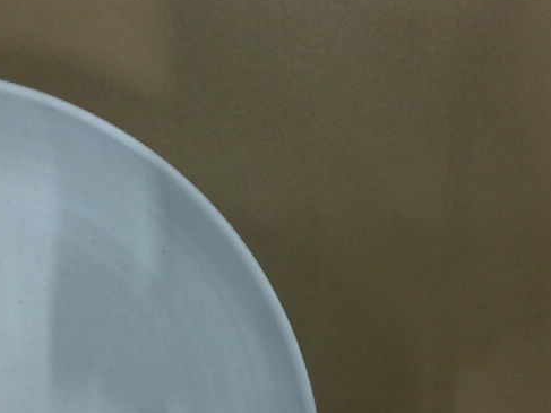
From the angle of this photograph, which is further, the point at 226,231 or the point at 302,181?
the point at 302,181

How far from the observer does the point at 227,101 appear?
169 mm

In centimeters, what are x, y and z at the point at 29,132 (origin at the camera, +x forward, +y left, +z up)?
(14.8, 7.0, 2.1)

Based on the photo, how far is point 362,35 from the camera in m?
0.17

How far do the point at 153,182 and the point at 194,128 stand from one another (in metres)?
0.03

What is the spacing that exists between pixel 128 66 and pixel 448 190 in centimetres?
11.0

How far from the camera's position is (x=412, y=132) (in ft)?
0.55

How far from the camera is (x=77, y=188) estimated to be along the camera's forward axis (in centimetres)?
15.7

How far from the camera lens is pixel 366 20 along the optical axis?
0.552 feet

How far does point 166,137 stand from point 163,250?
38mm

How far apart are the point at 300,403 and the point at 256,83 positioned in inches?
3.86

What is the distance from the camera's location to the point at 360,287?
0.17 metres

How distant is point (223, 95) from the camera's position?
168 mm

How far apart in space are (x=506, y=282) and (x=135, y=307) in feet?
0.39

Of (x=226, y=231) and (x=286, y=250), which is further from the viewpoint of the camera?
(x=286, y=250)

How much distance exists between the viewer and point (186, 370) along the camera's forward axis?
16.4cm

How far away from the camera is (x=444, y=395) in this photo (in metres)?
0.17

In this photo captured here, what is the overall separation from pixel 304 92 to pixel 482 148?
59 millimetres

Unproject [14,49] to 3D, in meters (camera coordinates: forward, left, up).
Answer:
(0.168, 0.085, 0.051)

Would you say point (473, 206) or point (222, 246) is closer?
point (222, 246)

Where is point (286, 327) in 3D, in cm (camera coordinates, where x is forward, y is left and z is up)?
(14.0, -0.3, -3.2)
